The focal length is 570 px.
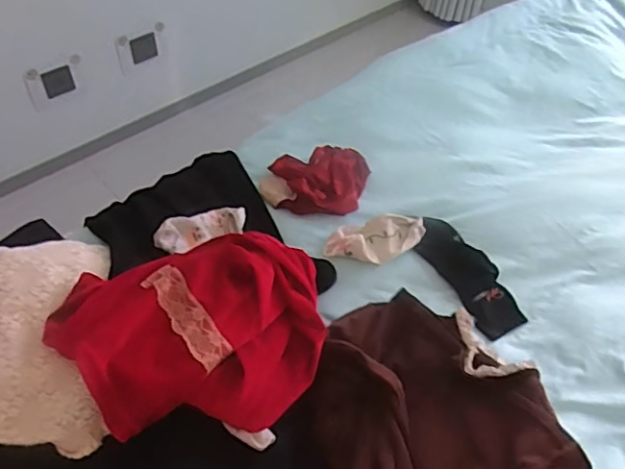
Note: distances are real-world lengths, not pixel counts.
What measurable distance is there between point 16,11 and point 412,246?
3.776ft

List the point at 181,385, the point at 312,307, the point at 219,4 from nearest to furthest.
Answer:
1. the point at 181,385
2. the point at 312,307
3. the point at 219,4

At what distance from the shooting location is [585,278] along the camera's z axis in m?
0.88

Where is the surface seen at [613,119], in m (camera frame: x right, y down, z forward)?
(0.590, -0.225, 1.112)

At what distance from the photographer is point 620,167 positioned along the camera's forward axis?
1.00m

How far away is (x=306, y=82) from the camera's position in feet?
6.79

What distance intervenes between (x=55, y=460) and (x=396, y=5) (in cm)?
224.3

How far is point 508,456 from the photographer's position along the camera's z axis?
59.4 centimetres

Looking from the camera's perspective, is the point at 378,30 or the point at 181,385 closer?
the point at 181,385

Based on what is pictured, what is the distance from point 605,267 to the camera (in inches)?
34.91

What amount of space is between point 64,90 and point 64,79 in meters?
0.04

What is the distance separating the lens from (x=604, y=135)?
106.1 cm

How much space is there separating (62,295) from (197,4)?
1387mm

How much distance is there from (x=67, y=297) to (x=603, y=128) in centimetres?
97.9

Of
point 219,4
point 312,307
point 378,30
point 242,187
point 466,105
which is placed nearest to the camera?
point 312,307

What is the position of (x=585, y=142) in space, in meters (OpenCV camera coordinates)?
(0.502, -0.169, 1.047)

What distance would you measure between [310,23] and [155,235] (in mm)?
1630

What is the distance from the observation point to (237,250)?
2.385 ft

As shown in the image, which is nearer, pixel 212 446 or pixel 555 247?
pixel 212 446

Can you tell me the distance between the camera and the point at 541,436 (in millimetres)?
588

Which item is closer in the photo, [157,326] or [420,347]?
[157,326]

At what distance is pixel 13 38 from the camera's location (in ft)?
4.63

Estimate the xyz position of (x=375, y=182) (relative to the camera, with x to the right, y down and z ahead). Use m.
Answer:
(0.108, -0.090, 0.972)
